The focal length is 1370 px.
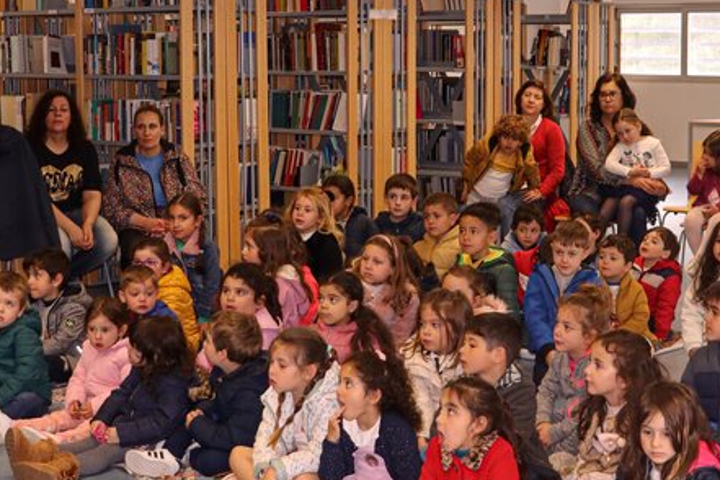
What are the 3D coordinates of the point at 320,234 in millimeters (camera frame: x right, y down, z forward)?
(-207, -32, 7477)

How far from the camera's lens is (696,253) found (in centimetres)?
757

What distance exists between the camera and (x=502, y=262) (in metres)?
6.56

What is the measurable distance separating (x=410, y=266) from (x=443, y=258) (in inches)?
27.7

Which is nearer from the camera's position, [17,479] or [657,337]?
[17,479]

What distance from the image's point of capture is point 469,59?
9967mm

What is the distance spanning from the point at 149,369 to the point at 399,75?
4.98m

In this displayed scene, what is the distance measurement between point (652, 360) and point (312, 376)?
1142mm

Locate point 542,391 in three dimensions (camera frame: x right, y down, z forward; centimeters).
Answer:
(68, 56, 505)

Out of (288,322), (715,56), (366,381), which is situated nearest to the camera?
(366,381)

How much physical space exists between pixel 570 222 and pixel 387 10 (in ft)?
12.2

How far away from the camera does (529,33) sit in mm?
10724

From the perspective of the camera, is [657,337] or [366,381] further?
[657,337]

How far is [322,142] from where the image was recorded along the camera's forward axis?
9733 millimetres

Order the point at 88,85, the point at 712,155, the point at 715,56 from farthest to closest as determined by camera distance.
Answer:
the point at 715,56 > the point at 88,85 > the point at 712,155

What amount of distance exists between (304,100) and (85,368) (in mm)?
4440

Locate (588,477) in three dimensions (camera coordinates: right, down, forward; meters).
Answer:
(0.73, 0.76, 4.34)

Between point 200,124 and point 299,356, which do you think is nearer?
point 299,356

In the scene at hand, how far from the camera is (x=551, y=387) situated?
5008 mm

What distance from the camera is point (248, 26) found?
885 centimetres

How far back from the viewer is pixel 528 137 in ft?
27.9

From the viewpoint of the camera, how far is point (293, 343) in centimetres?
464

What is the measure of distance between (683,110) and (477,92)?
8.14m
